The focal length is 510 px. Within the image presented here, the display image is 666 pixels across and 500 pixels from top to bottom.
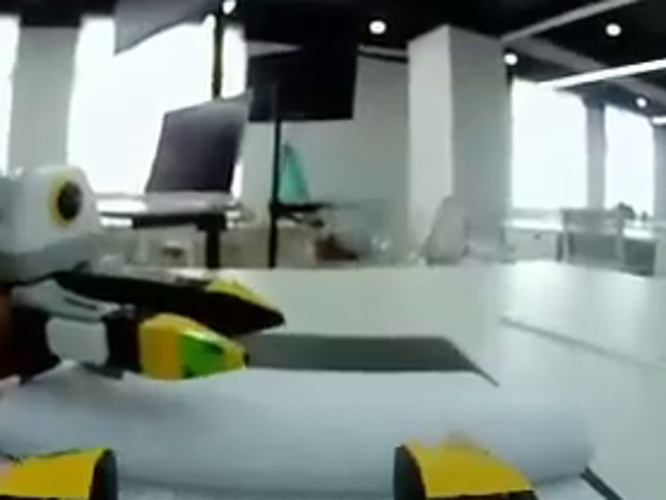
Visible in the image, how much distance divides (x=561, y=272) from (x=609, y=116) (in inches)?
218.56

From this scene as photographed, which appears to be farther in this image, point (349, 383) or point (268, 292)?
point (268, 292)

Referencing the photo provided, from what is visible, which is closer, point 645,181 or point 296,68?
point 296,68

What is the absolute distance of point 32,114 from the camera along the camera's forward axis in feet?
12.974

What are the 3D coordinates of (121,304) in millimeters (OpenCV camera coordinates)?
(-121, 33, 276)

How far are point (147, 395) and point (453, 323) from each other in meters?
0.407

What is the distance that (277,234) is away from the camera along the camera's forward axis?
2.158m

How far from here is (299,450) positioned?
219 mm

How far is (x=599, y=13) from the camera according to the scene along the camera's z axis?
3.984 m

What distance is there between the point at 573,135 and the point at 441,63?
2036 mm

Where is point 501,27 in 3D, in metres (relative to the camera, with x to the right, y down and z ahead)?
(1.721, -2.126, 4.492)

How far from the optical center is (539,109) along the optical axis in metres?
5.203

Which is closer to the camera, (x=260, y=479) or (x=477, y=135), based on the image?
(x=260, y=479)

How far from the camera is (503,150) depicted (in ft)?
15.277

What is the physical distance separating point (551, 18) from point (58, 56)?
4667 millimetres

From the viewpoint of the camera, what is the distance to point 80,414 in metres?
0.225

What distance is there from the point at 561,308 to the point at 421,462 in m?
0.651

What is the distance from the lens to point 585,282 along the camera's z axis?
2.954 feet

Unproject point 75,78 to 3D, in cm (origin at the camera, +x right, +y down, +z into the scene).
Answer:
(-233.8, -158.3, 407.2)

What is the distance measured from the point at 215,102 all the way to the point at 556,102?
206.34 inches

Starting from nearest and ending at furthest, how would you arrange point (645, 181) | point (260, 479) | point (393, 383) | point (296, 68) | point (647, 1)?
1. point (260, 479)
2. point (393, 383)
3. point (296, 68)
4. point (647, 1)
5. point (645, 181)

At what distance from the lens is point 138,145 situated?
4.334m

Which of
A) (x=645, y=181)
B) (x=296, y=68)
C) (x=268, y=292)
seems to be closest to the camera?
(x=268, y=292)
